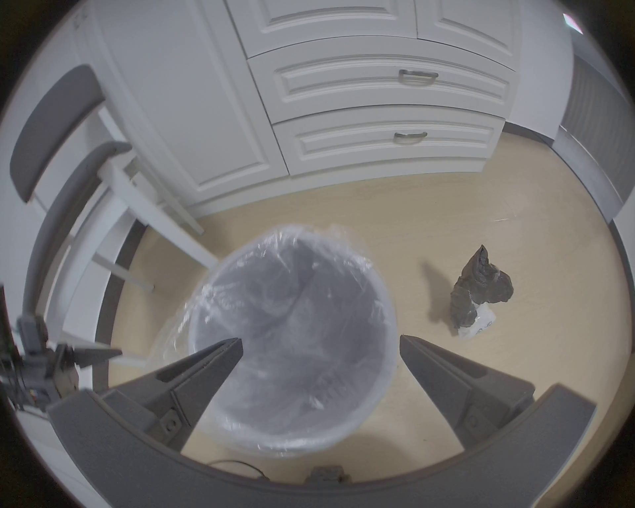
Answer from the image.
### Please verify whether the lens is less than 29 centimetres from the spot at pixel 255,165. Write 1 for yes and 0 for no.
0

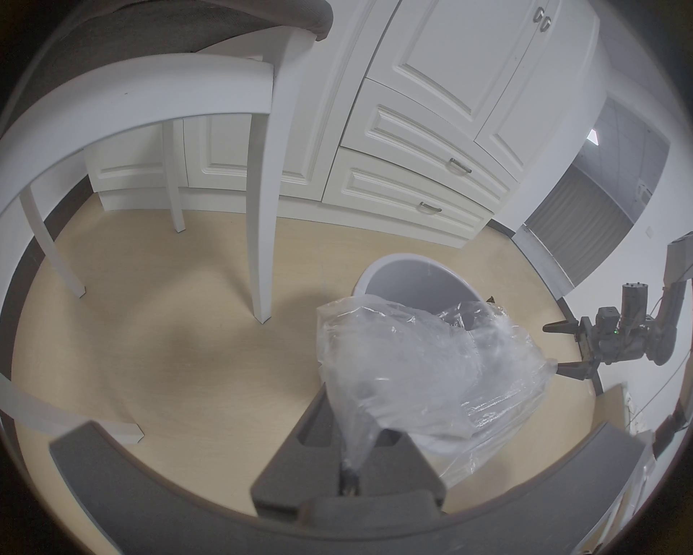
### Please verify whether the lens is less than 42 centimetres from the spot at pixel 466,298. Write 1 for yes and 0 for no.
1

